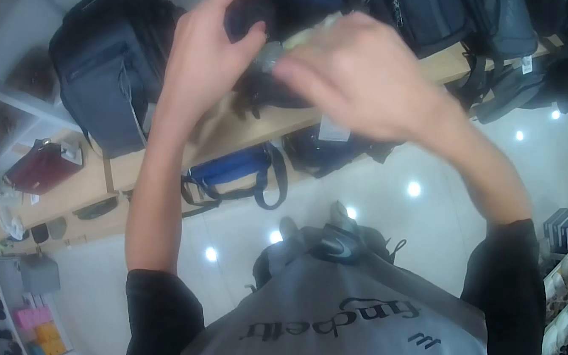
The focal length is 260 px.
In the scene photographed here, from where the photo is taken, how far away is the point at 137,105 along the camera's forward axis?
285mm

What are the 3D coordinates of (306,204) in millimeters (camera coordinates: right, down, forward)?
(128, 156, 1487)

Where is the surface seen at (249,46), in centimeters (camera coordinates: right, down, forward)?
(-3.6, -13.2, 23.9)

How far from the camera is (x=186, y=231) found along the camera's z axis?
159.1 cm

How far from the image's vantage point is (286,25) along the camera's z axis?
28.5 centimetres

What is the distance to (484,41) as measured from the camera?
0.32 m

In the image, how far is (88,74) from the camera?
261mm

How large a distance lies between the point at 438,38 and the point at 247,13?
0.29 metres

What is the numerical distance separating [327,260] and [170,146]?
0.34 meters

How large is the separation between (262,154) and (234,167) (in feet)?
0.31

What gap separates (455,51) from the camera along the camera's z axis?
1.196ft

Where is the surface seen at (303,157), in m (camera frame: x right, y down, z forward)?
(0.062, -0.062, 0.822)

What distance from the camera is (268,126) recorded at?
403 mm

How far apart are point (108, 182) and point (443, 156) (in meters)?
0.54

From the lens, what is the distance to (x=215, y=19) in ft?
0.66

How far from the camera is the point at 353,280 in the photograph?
1.181 ft

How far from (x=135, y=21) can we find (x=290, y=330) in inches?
16.10
